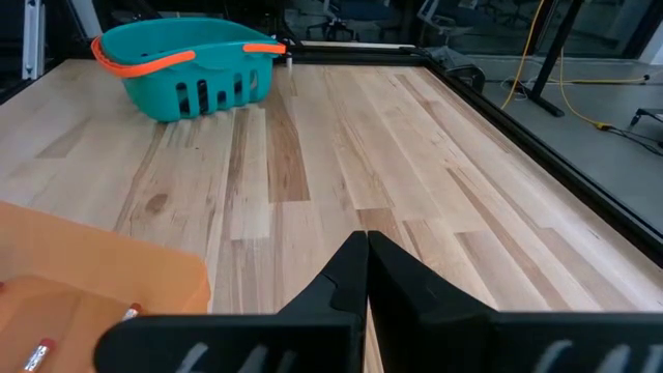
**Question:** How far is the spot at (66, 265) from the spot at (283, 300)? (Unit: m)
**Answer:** About 0.162 meters.

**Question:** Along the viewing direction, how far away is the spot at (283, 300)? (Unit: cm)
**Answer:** About 26.1 centimeters from the camera.

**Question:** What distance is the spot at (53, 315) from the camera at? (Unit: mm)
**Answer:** Depth: 234 millimeters.

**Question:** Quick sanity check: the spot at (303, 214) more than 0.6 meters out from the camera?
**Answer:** No.

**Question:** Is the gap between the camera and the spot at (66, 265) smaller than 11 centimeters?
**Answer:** No.

